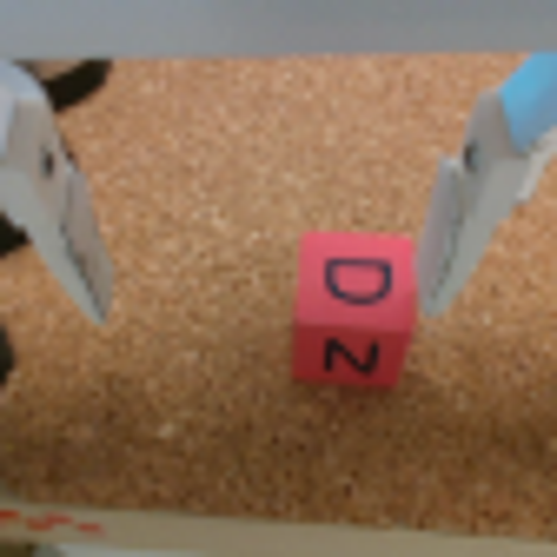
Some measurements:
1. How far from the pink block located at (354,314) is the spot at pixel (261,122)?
Approx. 12.4 centimetres
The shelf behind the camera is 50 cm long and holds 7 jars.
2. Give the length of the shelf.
50 cm
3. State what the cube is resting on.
A brown, speckled, cork-like surface.
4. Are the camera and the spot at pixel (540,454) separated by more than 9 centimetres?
Yes
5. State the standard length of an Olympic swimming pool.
An Olympic swimming pool is 50 meters long.
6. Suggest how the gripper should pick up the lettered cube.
Center it between the jaws, then close gently.
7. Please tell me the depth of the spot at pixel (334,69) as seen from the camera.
Approx. 31.2 centimetres
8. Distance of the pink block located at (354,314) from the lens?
Approx. 19.8 centimetres
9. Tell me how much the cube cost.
I can't tell the cube's price from a photo.
